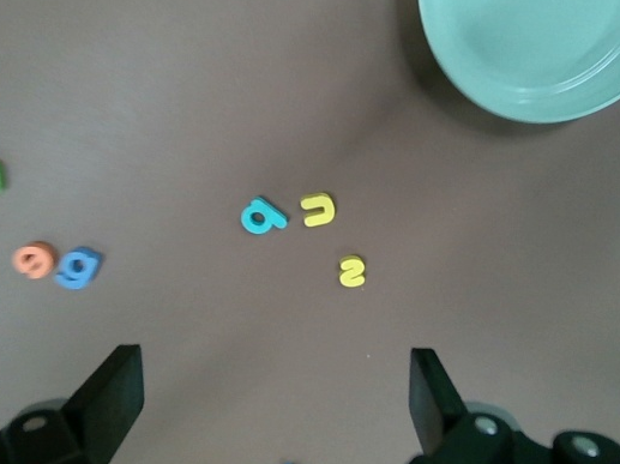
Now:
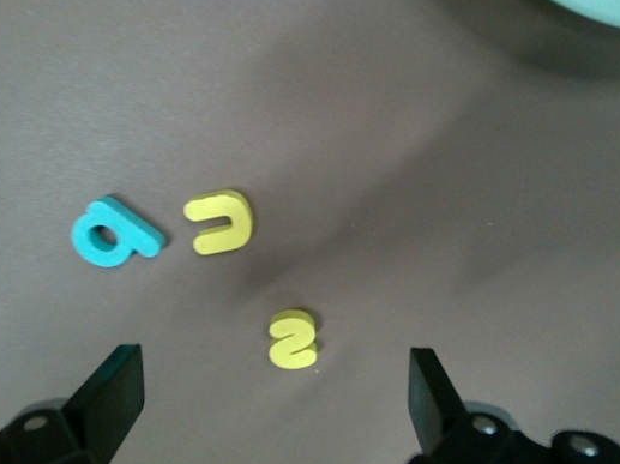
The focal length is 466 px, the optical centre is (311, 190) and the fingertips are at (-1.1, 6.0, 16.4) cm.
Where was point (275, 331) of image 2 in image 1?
[343, 266]
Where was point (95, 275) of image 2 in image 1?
[251, 238]
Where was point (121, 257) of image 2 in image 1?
[266, 228]
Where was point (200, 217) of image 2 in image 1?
[309, 207]
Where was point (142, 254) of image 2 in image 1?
[277, 227]
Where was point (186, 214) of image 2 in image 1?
[302, 205]
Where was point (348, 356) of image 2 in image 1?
[380, 280]
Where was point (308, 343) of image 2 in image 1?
[360, 273]
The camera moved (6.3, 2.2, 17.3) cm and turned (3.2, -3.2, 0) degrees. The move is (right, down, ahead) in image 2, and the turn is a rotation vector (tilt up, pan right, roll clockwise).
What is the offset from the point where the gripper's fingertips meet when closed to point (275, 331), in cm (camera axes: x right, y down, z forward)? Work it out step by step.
Match in image 1: (343, 266)
Lens distortion: small
With the camera's turn undone = (343, 266) rotated by (-3.2, 3.2, 0) degrees = (370, 293)
Shift in x = 370 - 275 = 95 px
Pixels from centre = 370 - 311 = 59 px
Depth = (focal length * move right - pixels from centre * move ahead) / shift = (466 * 6.3 - 59 * 17.3) / 95 = (2935.8 - 1020.7) / 95 = 1915.1 / 95 = 20.2 cm
Right of the camera = (x - centre x) * depth / focal length = (275 - 311) * 20.2 / 466 = -1.6 cm
Down from the camera = (y - centre y) * depth / focal length = (331 - 190) * 20.2 / 466 = 6.1 cm
Offset = (right, down, depth) - fingertips = (-1.6, 6.1, 20.2) - (-1.1, 6.0, 16.4) = (-0.5, 0.1, 3.8) cm
If I closed now, would that point be between the fingertips? no
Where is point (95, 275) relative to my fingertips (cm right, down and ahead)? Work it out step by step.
Match in image 1: (251, 238)
Lens distortion: small
With the camera's turn undone = (251, 238) rotated by (-3.2, 3.2, 0) degrees = (277, 264)
Shift in x = 277 - 95 = 182 px
Pixels from centre = 277 - 311 = -34 px
Depth = (focal length * move right - pixels from centre * move ahead) / shift = (466 * 6.3 - (-34) * 17.3) / 182 = (2935.8 - (-588.2)) / 182 = 3524 / 182 = 19.4 cm
Right of the camera = (x - centre x) * depth / focal length = (95 - 311) * 19.4 / 466 = -9.0 cm
Down from the camera = (y - centre y) * depth / focal length = (275 - 190) * 19.4 / 466 = 3.5 cm
Offset = (right, down, depth) - fingertips = (-9.0, 3.5, 19.4) - (-1.1, 6.0, 16.4) = (-7.9, -2.5, 3.0) cm
If I closed now, would that point be between the fingertips? no
